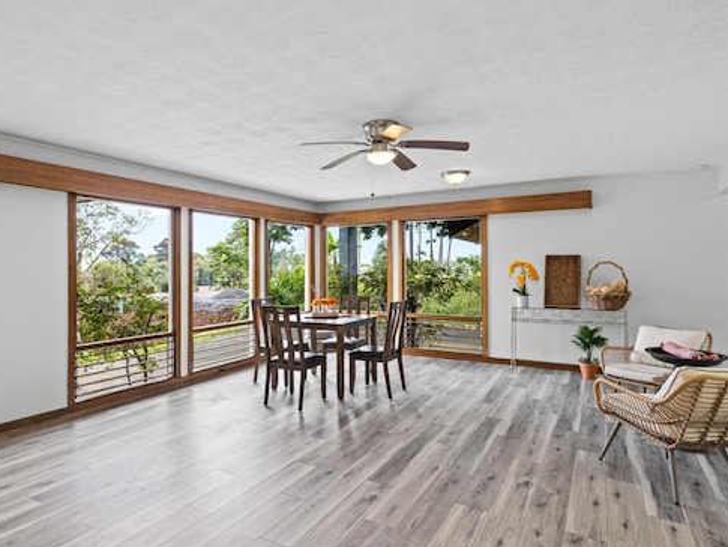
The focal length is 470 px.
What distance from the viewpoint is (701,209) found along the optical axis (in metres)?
5.61

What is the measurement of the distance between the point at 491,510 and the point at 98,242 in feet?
13.6

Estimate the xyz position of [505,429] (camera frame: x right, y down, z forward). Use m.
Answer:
(1.15, 1.28, 4.01)

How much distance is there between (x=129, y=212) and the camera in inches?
189

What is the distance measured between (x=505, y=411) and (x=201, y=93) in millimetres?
3715

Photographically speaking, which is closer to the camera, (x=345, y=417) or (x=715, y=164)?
(x=345, y=417)

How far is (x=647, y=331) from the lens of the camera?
4.93 metres

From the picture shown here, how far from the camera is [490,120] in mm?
3620

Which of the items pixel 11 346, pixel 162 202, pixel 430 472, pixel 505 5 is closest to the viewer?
pixel 505 5

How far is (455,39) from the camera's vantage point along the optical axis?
7.62 ft

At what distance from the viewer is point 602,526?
2.51 metres

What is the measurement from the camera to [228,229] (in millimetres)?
6128

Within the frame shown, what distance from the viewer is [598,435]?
12.8 feet

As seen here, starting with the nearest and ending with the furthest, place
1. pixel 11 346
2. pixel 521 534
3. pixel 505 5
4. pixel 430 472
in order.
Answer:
pixel 505 5 < pixel 521 534 < pixel 430 472 < pixel 11 346

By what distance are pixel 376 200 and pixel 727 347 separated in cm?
467

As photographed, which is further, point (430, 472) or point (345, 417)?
point (345, 417)

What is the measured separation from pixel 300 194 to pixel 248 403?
10.9ft

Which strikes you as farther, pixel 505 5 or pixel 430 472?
pixel 430 472

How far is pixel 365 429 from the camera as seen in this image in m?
3.93

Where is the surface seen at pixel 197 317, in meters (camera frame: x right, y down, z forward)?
(-2.05, 0.54, 5.64)

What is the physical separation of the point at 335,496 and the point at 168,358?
3204 millimetres

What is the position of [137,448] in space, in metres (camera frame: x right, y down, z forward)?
(-1.69, 1.30, 3.40)

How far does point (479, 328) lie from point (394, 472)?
13.1 ft
